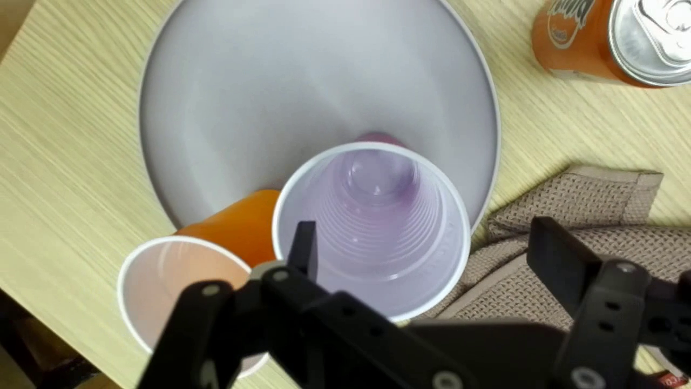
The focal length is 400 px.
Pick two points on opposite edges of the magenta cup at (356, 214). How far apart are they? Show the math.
Physical span ~ 9.0 cm
Opposite edges: (287, 181), (464, 265)
Span in the image = sqrt((464 - 287)**2 + (265 - 181)**2) = 196 px
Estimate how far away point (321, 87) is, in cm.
28.0
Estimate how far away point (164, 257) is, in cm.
24.6
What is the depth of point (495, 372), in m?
0.081
